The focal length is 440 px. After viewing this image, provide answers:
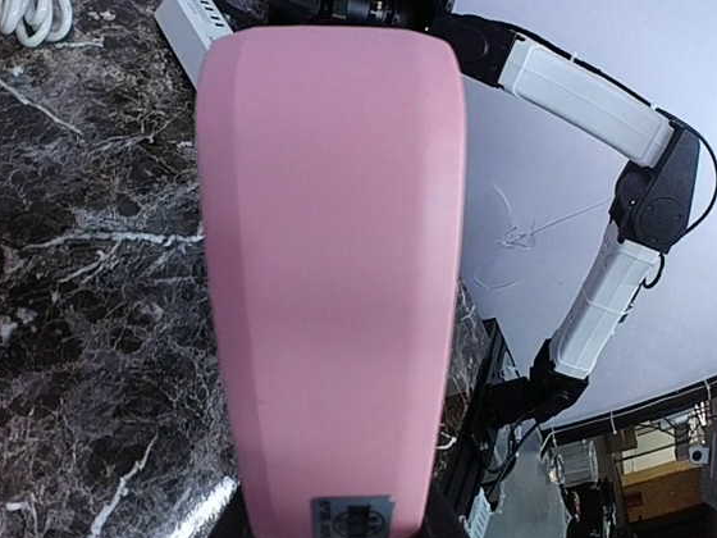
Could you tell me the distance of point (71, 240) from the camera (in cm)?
20.3

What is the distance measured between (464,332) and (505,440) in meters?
0.179

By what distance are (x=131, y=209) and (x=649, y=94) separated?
723 mm

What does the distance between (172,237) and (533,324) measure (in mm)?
690

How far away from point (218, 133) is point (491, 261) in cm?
75.8

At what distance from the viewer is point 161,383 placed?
0.223 meters

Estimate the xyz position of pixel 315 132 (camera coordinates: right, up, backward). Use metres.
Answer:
(-0.005, 0.015, -0.046)

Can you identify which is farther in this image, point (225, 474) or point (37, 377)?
point (225, 474)

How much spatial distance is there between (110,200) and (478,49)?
12.64 inches

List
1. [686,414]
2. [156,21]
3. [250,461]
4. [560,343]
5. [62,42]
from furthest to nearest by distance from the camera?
[686,414], [560,343], [156,21], [62,42], [250,461]

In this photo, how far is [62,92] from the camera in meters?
0.218

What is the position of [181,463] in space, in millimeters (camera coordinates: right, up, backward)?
(-96, -108, -213)

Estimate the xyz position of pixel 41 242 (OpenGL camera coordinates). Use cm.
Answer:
(-16.4, 1.3, -18.7)

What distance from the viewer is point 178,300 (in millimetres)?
253

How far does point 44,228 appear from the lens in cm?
19.0

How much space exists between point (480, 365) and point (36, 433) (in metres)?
0.592

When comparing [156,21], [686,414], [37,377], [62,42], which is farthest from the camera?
[686,414]

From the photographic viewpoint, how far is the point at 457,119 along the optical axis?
4.9 centimetres

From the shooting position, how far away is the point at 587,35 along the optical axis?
0.567m

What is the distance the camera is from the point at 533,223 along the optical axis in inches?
27.89

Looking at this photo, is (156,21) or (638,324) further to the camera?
(638,324)

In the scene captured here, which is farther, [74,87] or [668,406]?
[668,406]

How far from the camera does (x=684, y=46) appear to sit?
0.504 meters
